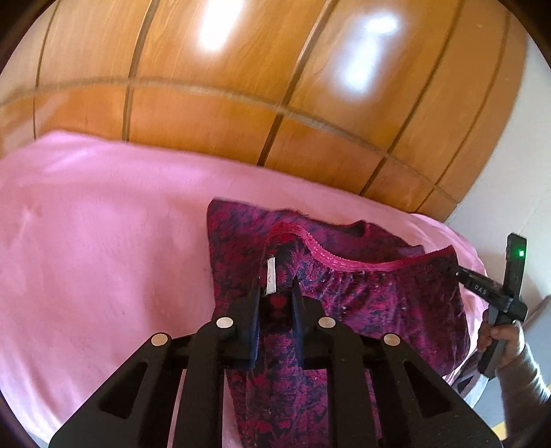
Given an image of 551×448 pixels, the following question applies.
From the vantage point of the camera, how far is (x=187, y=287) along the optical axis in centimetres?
20.7

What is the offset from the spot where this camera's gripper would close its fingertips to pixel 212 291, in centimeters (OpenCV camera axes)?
(-6.7, 3.4, 8.8)

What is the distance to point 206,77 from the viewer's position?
0.370 m

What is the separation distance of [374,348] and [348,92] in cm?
57.1

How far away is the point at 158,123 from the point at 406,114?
0.710 metres

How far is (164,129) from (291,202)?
1.177ft

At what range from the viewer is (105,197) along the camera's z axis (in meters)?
0.240

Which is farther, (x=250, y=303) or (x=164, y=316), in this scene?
(x=164, y=316)

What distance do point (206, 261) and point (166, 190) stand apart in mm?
151

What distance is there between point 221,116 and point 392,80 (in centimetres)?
48.6

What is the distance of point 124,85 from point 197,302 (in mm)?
512

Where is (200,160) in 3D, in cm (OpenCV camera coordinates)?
(-15.8, -14.7, 42.2)

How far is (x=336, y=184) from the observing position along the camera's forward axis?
0.647 m

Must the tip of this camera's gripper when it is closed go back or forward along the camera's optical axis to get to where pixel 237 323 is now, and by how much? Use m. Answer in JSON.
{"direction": "back", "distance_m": 0.053}

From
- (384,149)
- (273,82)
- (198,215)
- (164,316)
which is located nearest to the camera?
(164,316)

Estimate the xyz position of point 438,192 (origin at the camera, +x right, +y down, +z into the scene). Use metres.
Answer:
(0.786, -0.171, 0.774)

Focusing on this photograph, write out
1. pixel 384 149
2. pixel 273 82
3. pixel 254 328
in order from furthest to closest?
pixel 384 149 > pixel 273 82 > pixel 254 328

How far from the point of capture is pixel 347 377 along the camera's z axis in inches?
1.90

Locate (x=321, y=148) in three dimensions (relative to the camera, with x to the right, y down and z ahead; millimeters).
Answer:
(132, -221, 549)

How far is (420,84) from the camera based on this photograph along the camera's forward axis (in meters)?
0.421

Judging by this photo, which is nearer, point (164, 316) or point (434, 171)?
point (164, 316)

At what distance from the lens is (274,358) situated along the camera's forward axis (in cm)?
9.9

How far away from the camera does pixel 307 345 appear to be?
0.224 ft

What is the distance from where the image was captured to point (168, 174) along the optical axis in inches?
13.49

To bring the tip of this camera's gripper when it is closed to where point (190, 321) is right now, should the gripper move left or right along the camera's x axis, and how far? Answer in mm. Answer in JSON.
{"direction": "left", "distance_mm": 82}

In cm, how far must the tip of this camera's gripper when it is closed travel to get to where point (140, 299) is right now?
14.3

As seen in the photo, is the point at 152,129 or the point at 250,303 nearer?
the point at 250,303
